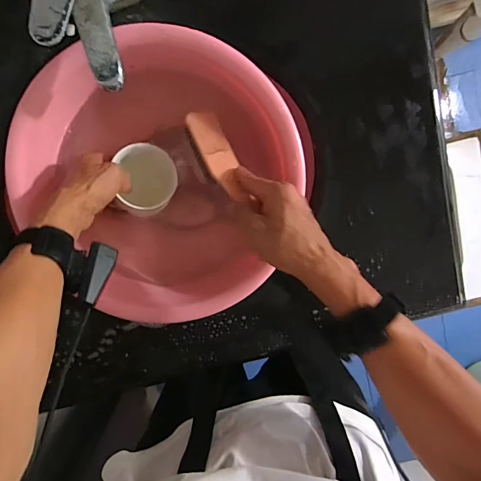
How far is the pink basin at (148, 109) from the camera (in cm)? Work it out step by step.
Opposite edges: (155, 22), (155, 325)
Actual size ≈ 40.2 cm
Apparent size = 325 − 22 = 303 px
Focal length ≈ 370 px
Distance from the camera = focal length × actual size / apparent size = 370 × 40.2 / 303 = 49.1 cm
